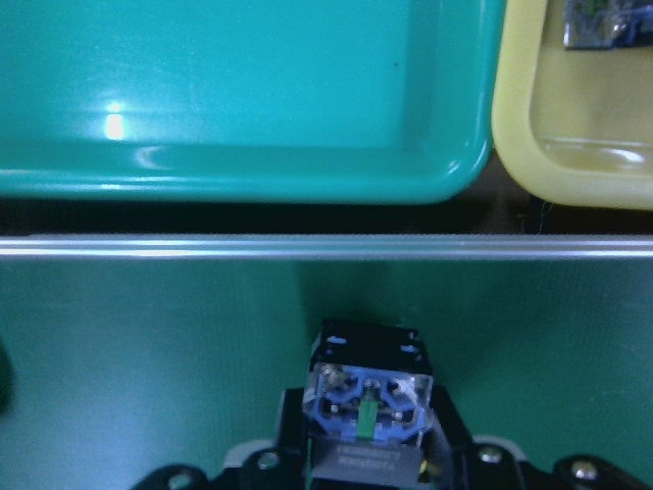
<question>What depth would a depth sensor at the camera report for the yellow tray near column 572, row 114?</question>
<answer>209 mm</answer>
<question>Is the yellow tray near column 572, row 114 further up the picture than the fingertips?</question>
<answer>yes</answer>
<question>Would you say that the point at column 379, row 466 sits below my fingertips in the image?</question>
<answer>yes</answer>
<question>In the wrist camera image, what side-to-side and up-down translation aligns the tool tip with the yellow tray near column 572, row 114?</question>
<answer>96 mm right, 109 mm up</answer>
